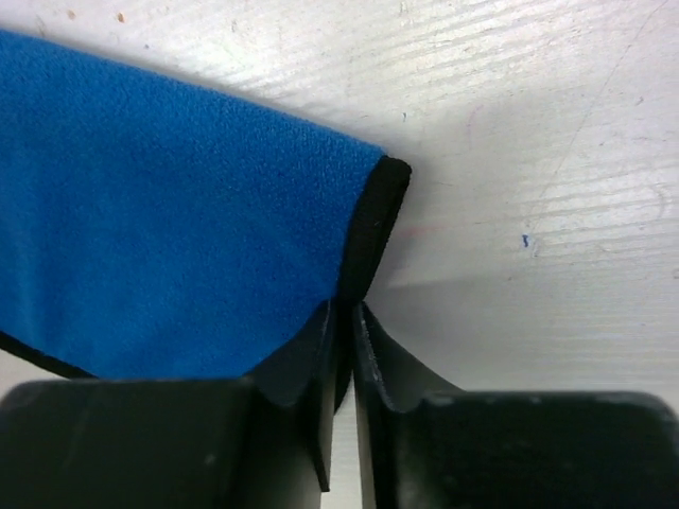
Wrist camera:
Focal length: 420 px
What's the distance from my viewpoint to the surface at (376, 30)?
Close to 11.9cm.
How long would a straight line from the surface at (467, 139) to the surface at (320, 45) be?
My estimate is 5.2cm.
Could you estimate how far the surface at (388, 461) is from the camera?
Its depth is about 5.5cm.
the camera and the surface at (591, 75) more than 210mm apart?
nope
